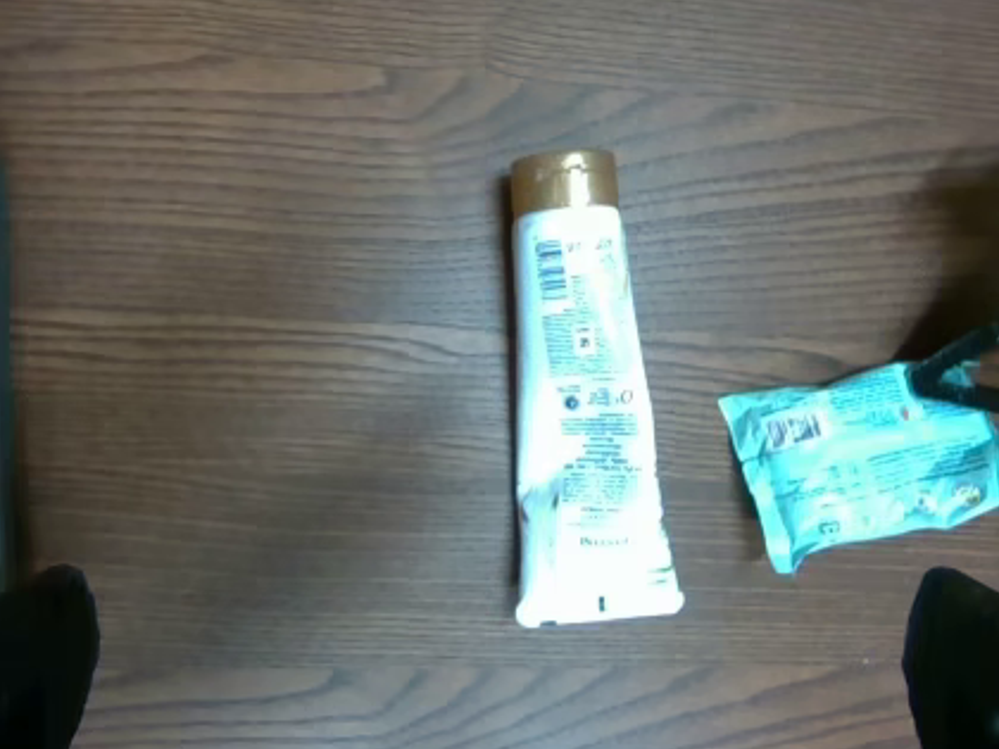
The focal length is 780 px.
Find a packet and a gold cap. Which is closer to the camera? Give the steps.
Packet: pixel (874, 464), depth ≈ 36.8 cm
Gold cap: pixel (562, 179), depth ≈ 33.1 cm
Compare the depths: 33.1 < 36.8
Answer: gold cap
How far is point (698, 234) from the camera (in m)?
0.383
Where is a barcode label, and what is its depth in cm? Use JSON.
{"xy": [550, 253], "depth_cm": 33.0}
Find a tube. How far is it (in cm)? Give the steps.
Location: (598, 571)
Edges: (557, 152), (600, 618)
Size in the image = √((600 − 557)² + (618 − 152)²) = 468 px
True size ≈ 20.7 cm
Depth = focal length × true size ÷ size in the image = 780 × 20.7 ÷ 468 = 34.5 cm
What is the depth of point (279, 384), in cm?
35.6
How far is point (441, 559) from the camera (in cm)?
36.3
